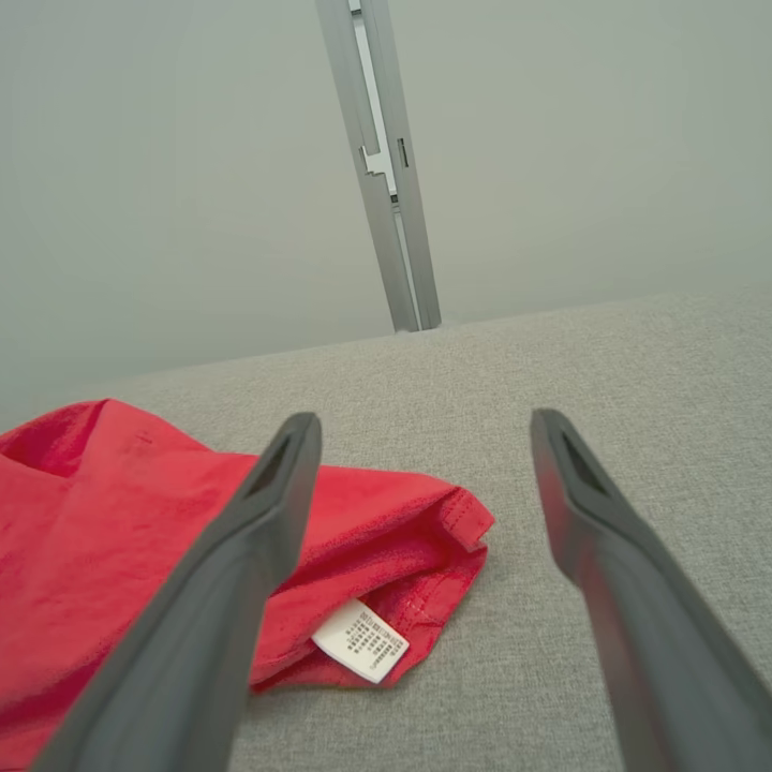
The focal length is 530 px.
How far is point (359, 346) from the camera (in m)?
0.483
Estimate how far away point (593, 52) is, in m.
0.611
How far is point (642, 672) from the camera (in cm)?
6.1
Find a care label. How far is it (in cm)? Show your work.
Position in the image: (357, 639)
Opposite edges: (331, 616), (391, 668)
Size in pixels = √((391 - 331)² + (668 - 616)²) = 79 px
Actual size ≈ 3.0 cm
Depth = focal length · actual size / size in pixels = 530 · 3.0 / 79 = 20.1 cm
